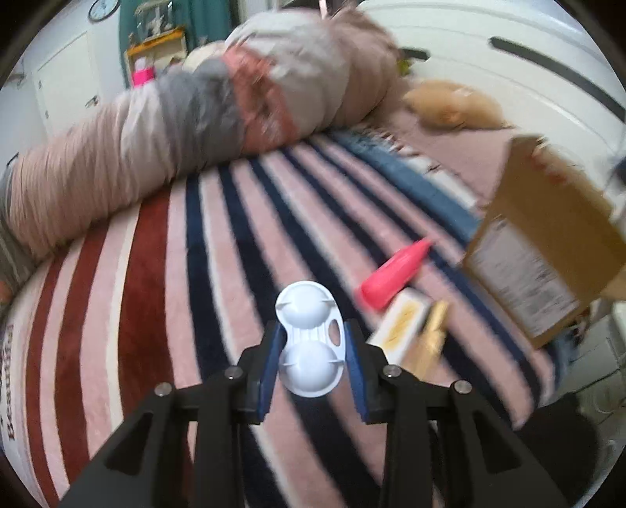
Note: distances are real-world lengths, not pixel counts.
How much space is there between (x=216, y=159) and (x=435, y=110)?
18.82 inches

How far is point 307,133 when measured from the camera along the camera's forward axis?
51.4cm

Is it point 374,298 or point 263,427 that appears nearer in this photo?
point 263,427

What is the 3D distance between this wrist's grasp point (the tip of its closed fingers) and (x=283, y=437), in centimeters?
11.2

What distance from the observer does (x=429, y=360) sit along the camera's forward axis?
0.193m

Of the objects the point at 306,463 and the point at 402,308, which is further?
the point at 402,308

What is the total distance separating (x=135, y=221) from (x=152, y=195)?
90mm

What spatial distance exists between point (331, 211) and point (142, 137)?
0.371 meters

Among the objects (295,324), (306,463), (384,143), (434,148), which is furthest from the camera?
(384,143)

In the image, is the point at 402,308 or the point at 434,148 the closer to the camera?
the point at 402,308

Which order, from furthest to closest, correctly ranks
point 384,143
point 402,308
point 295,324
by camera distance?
point 384,143 → point 402,308 → point 295,324

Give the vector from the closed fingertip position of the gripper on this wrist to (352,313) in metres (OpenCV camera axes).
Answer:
(0.040, 0.014, 0.102)

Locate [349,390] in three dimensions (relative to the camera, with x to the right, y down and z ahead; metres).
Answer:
(0.032, 0.107, 0.183)

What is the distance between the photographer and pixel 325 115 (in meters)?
0.488

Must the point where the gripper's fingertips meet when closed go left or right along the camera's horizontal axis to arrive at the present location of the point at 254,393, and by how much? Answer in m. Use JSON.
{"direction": "left", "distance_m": 0.018}

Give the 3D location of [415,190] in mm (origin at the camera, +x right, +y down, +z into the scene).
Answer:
(178, -127, 372)

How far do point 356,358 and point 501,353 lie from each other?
0.214m

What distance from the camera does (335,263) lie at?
0.906 ft

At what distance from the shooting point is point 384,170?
1.373 ft

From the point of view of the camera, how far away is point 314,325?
0.375ft

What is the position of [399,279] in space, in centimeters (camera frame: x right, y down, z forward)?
(9.0, 1.5, 23.6)

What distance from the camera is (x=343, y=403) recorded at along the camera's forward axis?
175 mm

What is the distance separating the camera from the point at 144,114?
0.295m

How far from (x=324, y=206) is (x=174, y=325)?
0.847 ft

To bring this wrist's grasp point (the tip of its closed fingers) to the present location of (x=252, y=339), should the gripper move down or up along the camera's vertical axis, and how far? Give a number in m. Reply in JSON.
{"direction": "down", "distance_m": 0.037}

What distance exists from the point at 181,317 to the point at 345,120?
0.582 metres

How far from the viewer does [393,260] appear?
245mm
